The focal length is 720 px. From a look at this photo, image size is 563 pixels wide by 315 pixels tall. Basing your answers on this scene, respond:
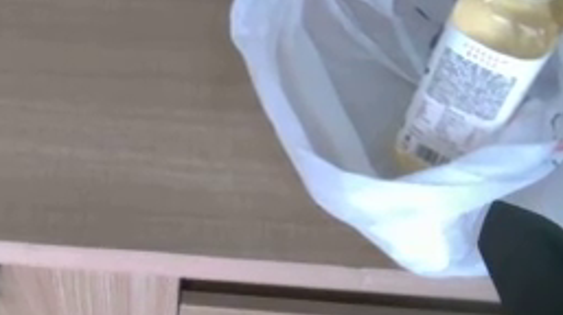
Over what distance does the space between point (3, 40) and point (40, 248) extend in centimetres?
20.8

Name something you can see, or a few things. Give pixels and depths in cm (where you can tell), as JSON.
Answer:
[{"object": "bag", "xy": [408, 75]}, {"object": "bottle", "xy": [489, 27], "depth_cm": 46.0}]

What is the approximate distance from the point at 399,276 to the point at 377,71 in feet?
0.61

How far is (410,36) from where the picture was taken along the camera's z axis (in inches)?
25.71

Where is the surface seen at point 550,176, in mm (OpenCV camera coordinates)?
(172, 15, 526)

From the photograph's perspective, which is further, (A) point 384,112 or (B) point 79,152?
(A) point 384,112

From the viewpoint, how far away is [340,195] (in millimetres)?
453

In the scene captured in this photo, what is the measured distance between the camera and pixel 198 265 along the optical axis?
1.569 feet

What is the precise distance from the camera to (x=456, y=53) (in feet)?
1.57

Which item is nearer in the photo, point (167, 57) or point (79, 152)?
point (79, 152)

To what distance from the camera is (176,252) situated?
47.1 centimetres

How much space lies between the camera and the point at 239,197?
512mm

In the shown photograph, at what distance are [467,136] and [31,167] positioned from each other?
0.29 m

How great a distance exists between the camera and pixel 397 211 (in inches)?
17.60

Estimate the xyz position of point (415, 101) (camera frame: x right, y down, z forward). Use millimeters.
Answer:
(85, -35, 525)

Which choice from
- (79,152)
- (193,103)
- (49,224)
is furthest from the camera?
(193,103)

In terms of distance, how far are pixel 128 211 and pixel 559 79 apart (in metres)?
0.30

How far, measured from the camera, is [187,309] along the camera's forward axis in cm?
56.3
